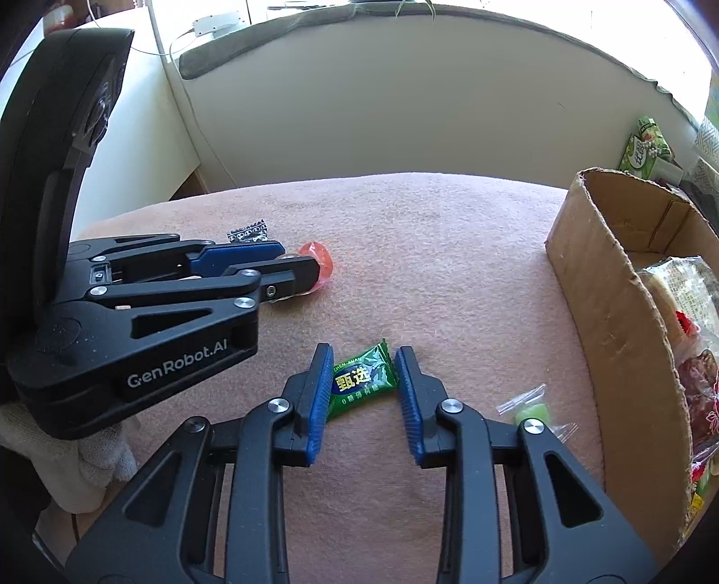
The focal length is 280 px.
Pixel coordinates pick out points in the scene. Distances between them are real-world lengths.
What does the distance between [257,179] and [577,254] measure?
693mm

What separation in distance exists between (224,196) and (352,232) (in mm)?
145

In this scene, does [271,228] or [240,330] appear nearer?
[240,330]

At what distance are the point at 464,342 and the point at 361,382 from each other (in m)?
0.052

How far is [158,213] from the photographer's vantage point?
0.767 feet

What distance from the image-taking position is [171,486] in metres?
0.043

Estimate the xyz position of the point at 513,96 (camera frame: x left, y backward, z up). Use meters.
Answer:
(-0.324, -0.421, 0.398)

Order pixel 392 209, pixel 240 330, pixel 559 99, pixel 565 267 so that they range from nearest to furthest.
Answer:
pixel 240 330 < pixel 565 267 < pixel 392 209 < pixel 559 99

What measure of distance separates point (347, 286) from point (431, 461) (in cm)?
10.4

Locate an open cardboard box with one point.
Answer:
(620, 315)

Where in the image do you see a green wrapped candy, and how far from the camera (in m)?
(364, 382), 0.112 m

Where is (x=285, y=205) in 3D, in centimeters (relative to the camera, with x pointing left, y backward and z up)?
(5.9, -20.6, 6.2)

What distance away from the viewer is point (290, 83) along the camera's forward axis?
1.463 ft

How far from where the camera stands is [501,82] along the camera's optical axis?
40.4 cm

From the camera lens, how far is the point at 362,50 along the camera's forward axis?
0.390 meters

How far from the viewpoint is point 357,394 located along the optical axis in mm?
111

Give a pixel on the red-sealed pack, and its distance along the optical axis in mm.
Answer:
(321, 261), 147 mm

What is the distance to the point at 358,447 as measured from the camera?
0.102 metres

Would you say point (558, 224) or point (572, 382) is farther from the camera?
point (558, 224)

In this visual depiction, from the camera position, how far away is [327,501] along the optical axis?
3.45 inches
